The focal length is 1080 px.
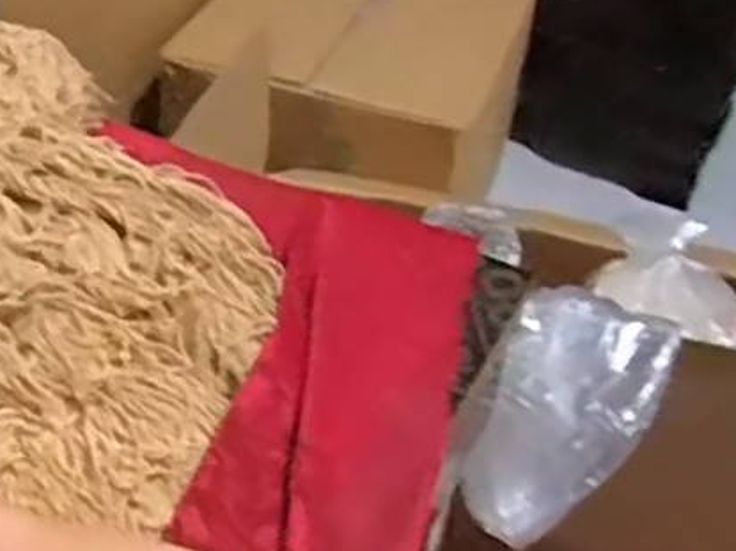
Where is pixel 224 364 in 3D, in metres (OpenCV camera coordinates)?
(-0.071, 0.044, 0.535)

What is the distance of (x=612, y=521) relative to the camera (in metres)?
0.933

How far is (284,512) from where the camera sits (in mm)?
483

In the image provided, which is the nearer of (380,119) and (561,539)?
(561,539)

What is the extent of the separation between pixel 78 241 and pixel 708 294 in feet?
2.687

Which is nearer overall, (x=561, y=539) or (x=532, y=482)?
(x=532, y=482)

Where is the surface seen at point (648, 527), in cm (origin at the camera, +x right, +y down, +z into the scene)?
(23.6, 21.2, 92.8)

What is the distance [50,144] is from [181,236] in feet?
0.325

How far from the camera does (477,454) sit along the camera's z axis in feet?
2.520

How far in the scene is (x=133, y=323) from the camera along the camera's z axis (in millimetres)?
519

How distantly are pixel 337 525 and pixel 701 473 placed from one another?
0.485 metres

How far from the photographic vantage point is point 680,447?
2.846ft

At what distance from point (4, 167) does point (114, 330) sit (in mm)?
126

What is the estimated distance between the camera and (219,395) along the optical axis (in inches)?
20.89

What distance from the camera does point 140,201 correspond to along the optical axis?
577 millimetres

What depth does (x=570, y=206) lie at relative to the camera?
2.191 meters

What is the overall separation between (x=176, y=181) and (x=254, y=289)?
0.269 ft

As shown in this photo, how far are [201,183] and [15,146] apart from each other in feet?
0.341

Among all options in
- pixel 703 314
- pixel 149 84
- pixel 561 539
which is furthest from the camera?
pixel 149 84

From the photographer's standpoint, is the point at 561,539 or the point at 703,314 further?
the point at 703,314

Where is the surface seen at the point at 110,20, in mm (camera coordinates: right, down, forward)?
(-391, -388, 1623)

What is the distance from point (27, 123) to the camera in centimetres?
60.9

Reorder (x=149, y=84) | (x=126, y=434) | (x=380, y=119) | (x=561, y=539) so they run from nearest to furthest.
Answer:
(x=126, y=434) → (x=561, y=539) → (x=380, y=119) → (x=149, y=84)
